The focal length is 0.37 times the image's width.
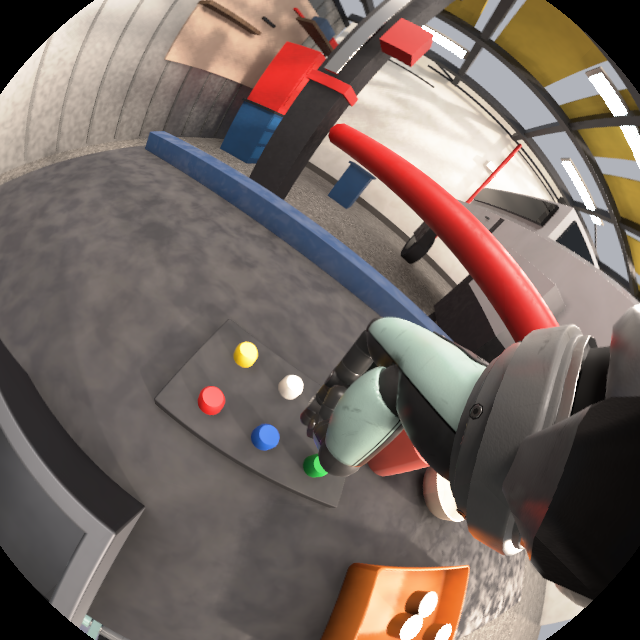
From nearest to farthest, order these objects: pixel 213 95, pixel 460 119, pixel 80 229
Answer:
1. pixel 80 229
2. pixel 213 95
3. pixel 460 119

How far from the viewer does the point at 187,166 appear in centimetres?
45.2

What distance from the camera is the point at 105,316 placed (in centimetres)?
19.3

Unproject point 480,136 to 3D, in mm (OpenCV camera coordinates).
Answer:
(4038, -4617, 3660)

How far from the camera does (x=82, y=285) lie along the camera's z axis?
0.610ft

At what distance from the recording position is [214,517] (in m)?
0.15

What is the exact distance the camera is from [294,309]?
38.7 cm

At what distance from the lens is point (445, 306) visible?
1.50m

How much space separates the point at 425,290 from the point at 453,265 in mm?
2737

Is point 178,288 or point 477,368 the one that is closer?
point 477,368

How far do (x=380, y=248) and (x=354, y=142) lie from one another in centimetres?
310.8

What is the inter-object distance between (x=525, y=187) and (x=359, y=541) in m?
7.59

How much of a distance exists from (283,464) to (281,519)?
63mm

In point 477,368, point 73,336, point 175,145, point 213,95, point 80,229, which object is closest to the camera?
point 477,368

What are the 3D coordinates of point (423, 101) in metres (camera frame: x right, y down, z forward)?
(2.568, -5.422, 3.649)

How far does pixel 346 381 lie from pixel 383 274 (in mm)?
3292

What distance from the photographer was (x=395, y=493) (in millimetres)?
263

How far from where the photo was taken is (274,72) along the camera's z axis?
2.24m

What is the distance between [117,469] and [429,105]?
23.347 feet

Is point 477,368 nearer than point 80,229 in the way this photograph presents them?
Yes

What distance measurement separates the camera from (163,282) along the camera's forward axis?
26.9cm

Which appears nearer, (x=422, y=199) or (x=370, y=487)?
(x=370, y=487)

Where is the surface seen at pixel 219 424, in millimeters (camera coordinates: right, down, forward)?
(-97, 101, 198)
